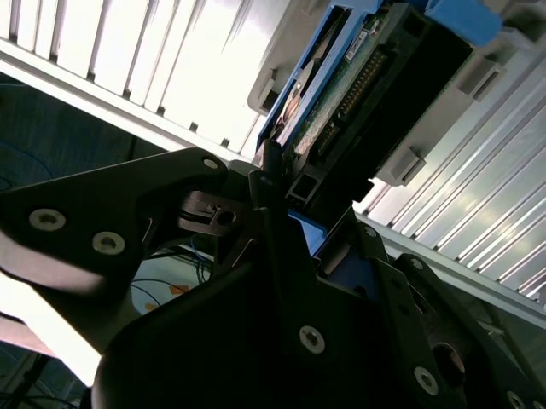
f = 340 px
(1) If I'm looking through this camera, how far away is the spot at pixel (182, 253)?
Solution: Somewhere near 137.6 centimetres.
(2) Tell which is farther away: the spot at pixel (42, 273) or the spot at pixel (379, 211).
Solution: The spot at pixel (379, 211).
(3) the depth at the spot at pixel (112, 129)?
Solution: Roughly 123.5 centimetres from the viewpoint.
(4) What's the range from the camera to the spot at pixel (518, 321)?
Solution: 167.2 centimetres from the camera.
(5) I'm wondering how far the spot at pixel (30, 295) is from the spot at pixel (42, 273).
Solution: My estimate is 0.6 centimetres.
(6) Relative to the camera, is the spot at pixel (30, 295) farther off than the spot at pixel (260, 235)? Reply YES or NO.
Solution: NO
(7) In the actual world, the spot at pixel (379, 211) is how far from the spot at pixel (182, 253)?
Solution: 108.7 centimetres or so.
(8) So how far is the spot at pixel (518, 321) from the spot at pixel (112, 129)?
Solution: Looks like 206.4 centimetres.
